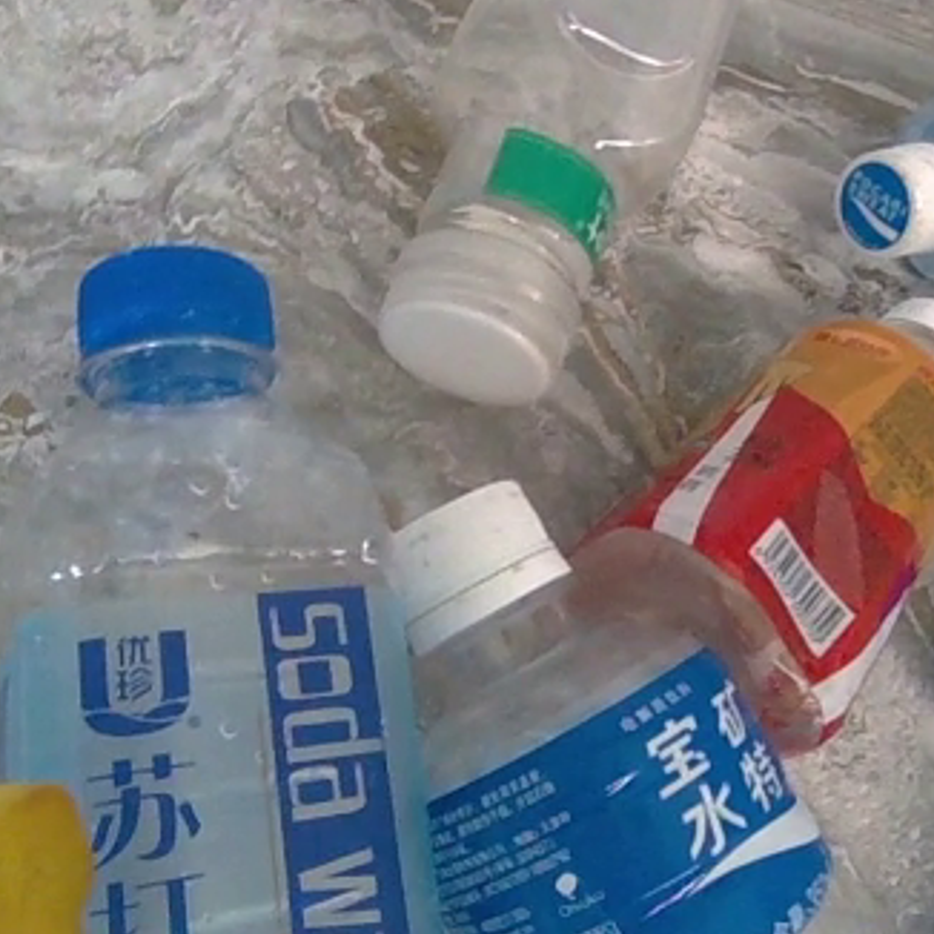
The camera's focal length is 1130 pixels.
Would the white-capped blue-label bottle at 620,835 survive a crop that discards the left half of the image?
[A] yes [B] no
A
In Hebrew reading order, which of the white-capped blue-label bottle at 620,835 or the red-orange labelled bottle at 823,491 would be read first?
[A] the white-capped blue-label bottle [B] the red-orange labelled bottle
B
